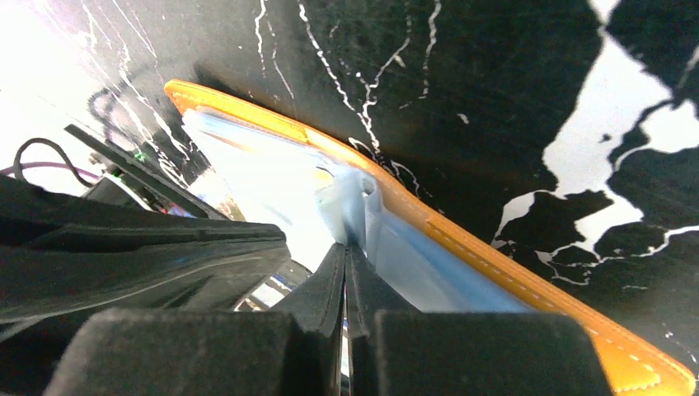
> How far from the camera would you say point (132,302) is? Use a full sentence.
Point (132,302) has a depth from the camera of 0.106 m.
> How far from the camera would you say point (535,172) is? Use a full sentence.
Point (535,172) has a depth from the camera of 0.069 m.
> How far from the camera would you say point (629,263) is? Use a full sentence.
Point (629,263) has a depth from the camera of 0.073 m.
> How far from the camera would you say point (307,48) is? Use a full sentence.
Point (307,48) has a depth from the camera of 0.079 m.
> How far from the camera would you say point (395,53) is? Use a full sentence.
Point (395,53) has a depth from the camera of 0.067 m.
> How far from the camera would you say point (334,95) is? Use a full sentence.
Point (334,95) has a depth from the camera of 0.086 m.
